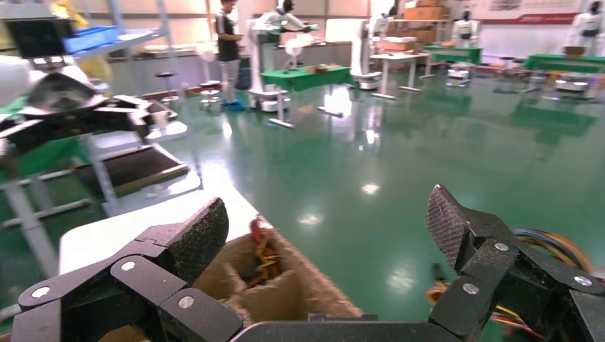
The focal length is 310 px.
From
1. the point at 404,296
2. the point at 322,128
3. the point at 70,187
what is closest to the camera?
the point at 404,296

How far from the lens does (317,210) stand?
236.9 centimetres

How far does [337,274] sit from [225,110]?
389.7 cm

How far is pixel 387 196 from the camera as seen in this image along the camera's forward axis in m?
2.516

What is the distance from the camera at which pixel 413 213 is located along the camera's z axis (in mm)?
2286

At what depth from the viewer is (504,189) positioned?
2621mm

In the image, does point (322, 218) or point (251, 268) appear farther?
point (322, 218)

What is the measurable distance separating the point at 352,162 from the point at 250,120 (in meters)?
1.985

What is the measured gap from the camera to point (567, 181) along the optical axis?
273.1 centimetres

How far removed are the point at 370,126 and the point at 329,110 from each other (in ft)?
3.159

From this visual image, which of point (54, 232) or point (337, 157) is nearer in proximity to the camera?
point (54, 232)

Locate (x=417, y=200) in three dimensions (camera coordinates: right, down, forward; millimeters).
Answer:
(884, 206, 2444)

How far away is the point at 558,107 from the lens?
4.784m

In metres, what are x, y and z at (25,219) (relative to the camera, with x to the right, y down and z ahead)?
(-1.241, 0.198, 1.368)

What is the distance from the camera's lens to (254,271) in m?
0.567

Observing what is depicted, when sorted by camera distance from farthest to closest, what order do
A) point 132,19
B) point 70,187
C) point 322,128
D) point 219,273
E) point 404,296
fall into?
point 132,19, point 322,128, point 70,187, point 404,296, point 219,273

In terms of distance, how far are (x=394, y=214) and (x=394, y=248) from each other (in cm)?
37.8

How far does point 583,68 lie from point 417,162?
4648mm

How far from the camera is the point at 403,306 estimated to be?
157.3 cm

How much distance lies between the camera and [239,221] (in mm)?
1079

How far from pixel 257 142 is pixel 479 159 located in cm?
238.8

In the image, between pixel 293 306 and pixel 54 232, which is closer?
pixel 293 306

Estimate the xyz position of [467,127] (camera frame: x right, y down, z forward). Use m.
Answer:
(2.114, -0.616, 4.032)
